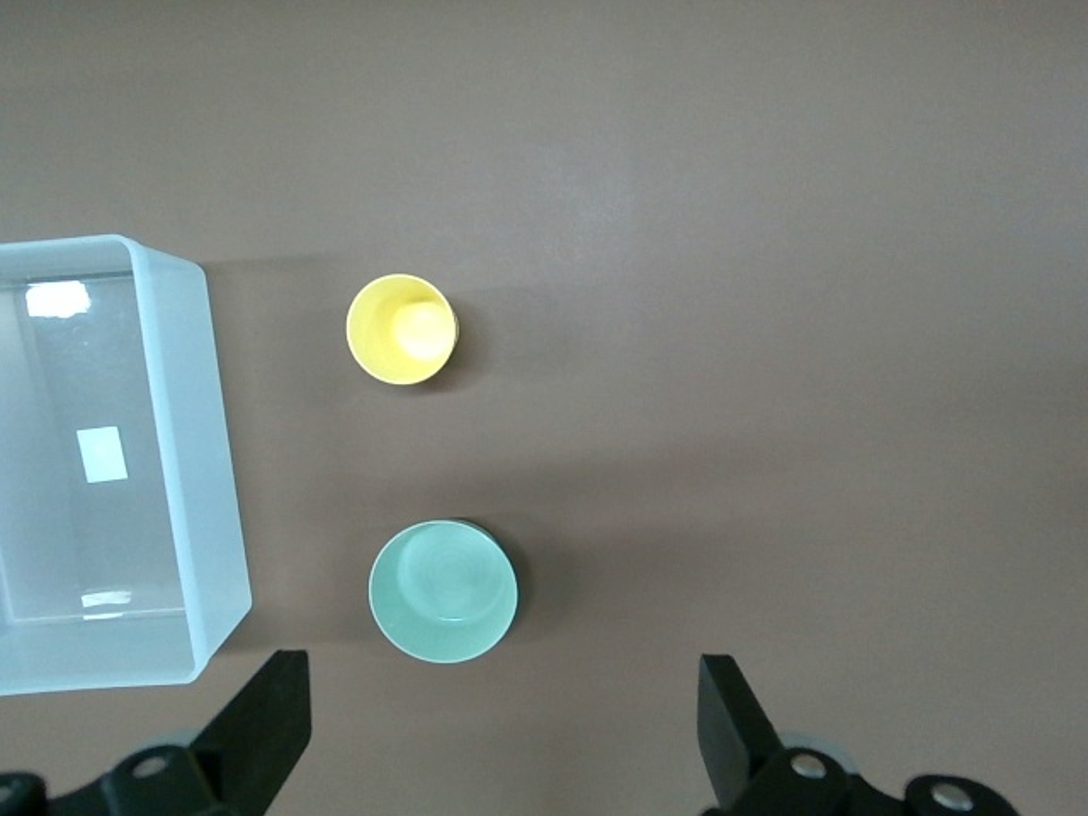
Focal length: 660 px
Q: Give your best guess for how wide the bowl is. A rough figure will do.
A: 0.13 m
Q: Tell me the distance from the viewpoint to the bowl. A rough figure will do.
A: 0.58 m
